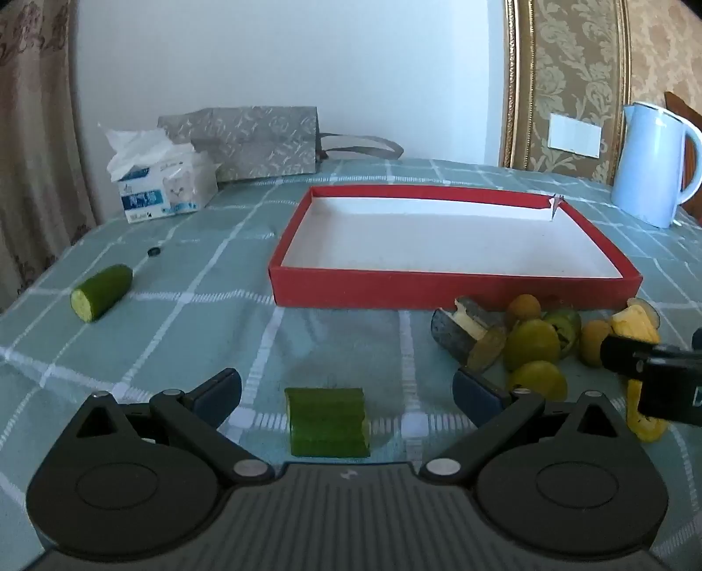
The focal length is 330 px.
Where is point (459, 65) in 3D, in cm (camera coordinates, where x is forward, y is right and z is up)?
(64.3, 27.7, 56.8)

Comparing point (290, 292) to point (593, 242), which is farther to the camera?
point (593, 242)

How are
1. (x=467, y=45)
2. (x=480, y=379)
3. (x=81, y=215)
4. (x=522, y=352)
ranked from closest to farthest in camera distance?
(x=480, y=379), (x=522, y=352), (x=467, y=45), (x=81, y=215)

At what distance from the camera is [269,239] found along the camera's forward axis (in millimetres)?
338

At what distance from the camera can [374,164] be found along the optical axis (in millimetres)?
593

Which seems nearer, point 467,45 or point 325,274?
point 325,274

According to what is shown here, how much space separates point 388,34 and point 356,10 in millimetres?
104

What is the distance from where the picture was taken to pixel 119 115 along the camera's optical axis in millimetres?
712

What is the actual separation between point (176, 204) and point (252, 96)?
1.576 feet

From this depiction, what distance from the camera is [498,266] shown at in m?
0.282

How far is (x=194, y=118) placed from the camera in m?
0.471

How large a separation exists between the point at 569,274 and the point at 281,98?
75.7 centimetres

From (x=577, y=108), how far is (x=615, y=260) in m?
0.639

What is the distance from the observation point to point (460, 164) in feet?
2.015

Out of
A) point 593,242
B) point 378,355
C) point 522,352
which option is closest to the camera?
point 522,352

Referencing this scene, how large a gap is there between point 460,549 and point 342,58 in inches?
34.27

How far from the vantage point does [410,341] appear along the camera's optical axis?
0.212 metres

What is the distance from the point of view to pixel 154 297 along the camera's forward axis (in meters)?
0.259

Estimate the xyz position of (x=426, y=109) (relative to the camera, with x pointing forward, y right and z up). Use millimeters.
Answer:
(718, 197, 460)

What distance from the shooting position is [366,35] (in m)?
0.618

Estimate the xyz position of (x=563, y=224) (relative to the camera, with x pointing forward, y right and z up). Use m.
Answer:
(0.344, 0.271, 0.086)

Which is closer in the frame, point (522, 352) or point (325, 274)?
point (522, 352)

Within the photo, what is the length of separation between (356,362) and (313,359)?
27mm
